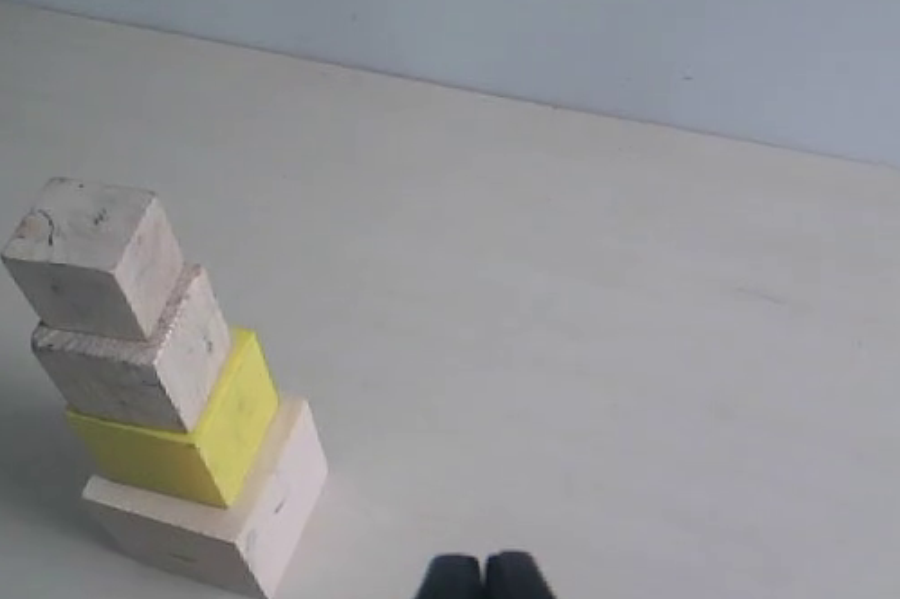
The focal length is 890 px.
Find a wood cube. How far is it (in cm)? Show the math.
Position in the image: (91, 255)
Edges: (81, 330), (104, 186)
Size in the image = √((104 - 81)² + (330 - 186)²) = 146 px
Real size ≈ 5.3 cm
Distance from the camera = focal length · real size / size in the image = 890 · 5.3 / 146 = 32.3 cm
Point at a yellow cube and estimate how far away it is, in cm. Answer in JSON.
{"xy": [204, 462], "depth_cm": 37.2}
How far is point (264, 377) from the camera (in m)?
0.416
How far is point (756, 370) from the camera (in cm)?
54.5
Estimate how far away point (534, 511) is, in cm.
49.4
